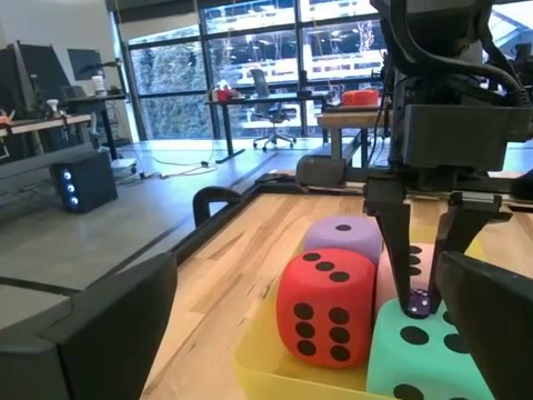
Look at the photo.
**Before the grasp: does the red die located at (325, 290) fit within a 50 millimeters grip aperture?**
nope

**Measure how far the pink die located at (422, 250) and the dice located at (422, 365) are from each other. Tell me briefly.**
Approximately 142 millimeters.

